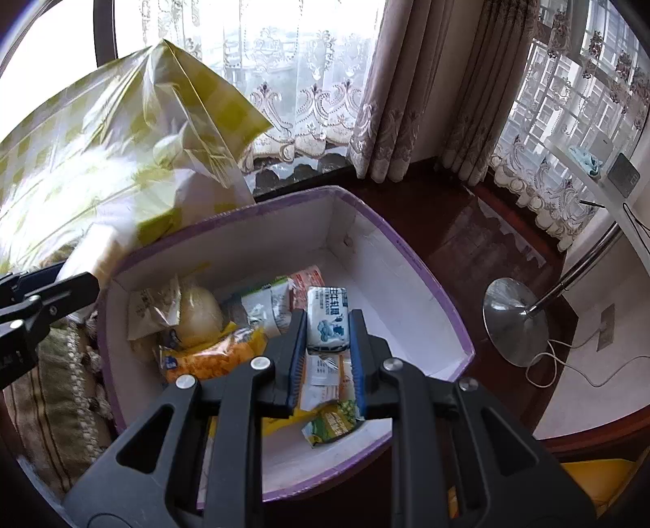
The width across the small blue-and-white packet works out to 0.019 m.
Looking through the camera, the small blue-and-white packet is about 0.115 m away.
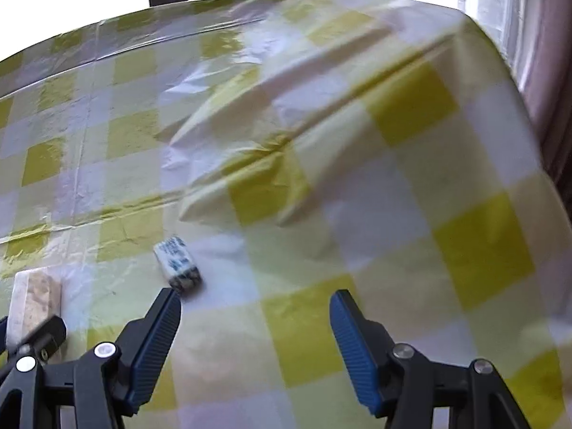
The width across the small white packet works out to 0.020 m.
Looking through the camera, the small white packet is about 0.172 m away.
